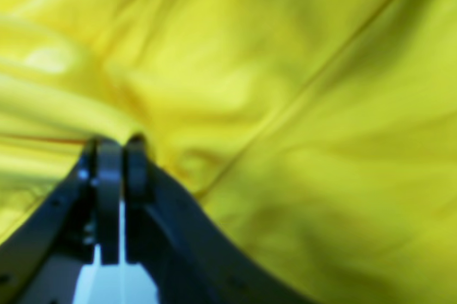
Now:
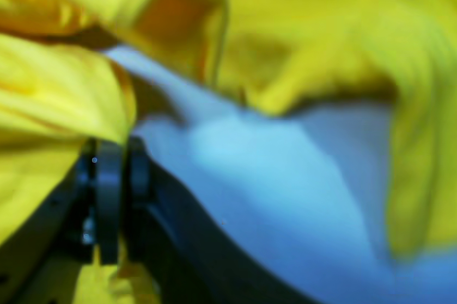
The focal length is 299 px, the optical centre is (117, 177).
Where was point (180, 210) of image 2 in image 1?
on the gripper
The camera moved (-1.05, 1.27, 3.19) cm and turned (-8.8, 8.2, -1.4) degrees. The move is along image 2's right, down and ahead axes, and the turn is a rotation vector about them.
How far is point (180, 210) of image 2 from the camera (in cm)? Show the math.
In image 1: it moves with the camera, so can't triangulate
Depth ≈ 7.9 cm
